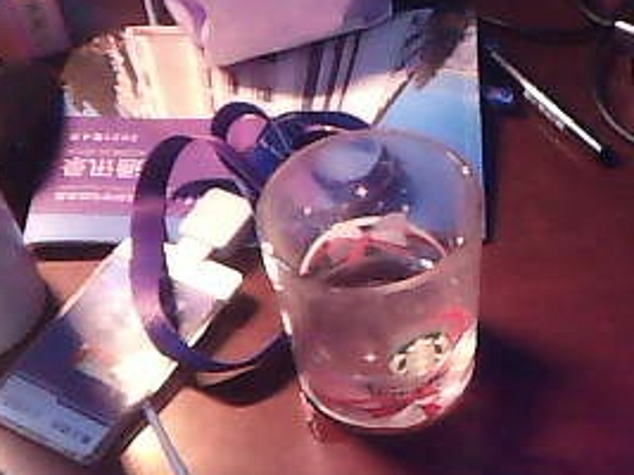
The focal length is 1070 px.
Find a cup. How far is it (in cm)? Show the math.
Position in the image: (371, 217)
Edge pixels: (370, 129), (370, 428)
Size in pixels = 428 - 129 = 299 px
Actual size ≈ 11.2 cm
Distance = focal length * actual size / size in pixels = 1070 * 11.2 / 299 = 40.1 cm
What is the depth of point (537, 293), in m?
0.463
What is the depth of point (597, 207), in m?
0.491
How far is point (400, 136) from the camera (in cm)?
38.8
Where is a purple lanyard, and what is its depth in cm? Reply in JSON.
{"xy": [250, 165], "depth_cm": 48.8}
